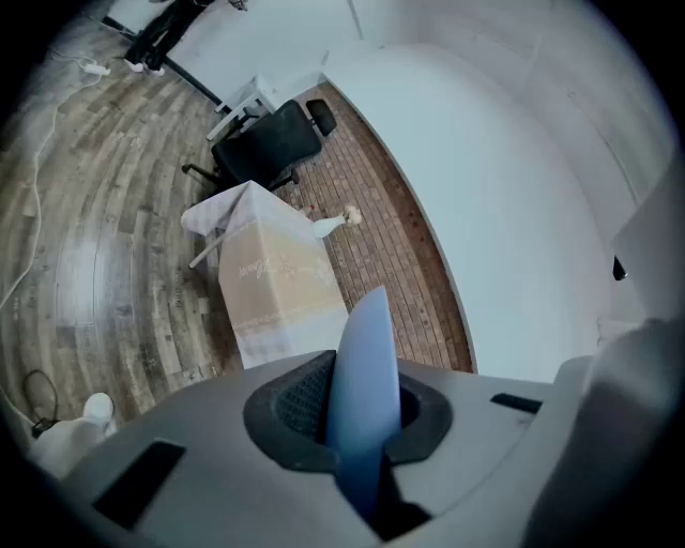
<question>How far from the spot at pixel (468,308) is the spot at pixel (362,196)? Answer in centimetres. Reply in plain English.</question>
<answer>Estimated: 117.0 cm.</answer>
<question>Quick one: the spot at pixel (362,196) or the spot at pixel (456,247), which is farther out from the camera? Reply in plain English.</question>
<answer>The farther one is the spot at pixel (362,196).</answer>
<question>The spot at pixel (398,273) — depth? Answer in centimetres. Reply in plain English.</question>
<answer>113.5 cm or so.</answer>
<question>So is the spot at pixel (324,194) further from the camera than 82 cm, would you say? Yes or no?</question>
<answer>yes</answer>
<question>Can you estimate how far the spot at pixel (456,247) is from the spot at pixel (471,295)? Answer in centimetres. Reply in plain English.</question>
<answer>It's about 32.8 cm.</answer>
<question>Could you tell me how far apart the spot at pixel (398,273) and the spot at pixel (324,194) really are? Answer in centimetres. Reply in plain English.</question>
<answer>About 95.4 cm, straight-line.</answer>
